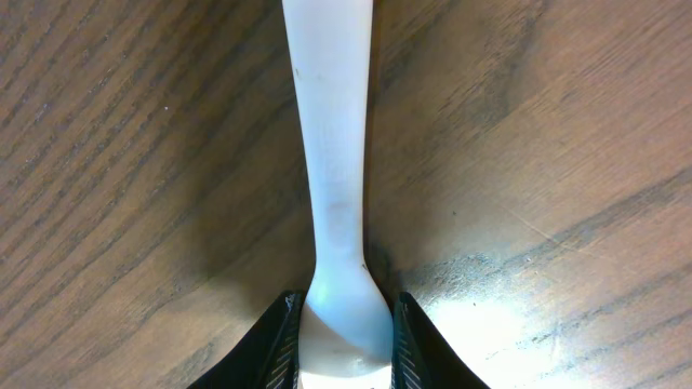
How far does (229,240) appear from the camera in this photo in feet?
0.316

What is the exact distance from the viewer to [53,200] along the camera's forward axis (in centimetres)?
9.7

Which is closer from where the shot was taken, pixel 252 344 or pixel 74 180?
pixel 252 344

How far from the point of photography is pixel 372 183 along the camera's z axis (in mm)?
90

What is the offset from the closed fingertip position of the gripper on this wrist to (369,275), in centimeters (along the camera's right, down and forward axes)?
(0.7, -1.3, 0.0)

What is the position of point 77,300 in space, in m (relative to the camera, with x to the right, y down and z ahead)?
(-0.080, 0.032, 0.104)

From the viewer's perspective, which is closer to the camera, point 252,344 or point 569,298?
point 252,344

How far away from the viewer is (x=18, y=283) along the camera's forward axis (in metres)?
0.104

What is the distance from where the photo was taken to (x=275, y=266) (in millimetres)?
97

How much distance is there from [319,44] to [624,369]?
0.391 ft

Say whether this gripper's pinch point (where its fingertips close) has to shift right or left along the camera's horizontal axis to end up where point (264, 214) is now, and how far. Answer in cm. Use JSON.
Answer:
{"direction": "left", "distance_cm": 2.1}

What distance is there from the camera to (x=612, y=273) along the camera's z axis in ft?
0.299

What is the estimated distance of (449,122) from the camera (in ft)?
0.278

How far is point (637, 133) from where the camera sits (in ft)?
0.270

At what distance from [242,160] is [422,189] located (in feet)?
0.153

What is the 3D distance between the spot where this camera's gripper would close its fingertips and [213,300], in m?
0.038

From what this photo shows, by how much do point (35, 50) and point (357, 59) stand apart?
8.1 cm

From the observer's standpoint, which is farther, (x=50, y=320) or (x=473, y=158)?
(x=50, y=320)

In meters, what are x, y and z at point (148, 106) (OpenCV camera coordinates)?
(-0.049, -0.022, 0.089)

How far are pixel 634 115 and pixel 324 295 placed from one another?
3.38 inches

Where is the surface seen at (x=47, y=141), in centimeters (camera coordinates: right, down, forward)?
(-7.9, -1.4, 9.3)

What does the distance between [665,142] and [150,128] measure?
0.414 feet

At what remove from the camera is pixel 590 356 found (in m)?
0.097

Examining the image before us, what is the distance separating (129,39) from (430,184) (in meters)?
0.082
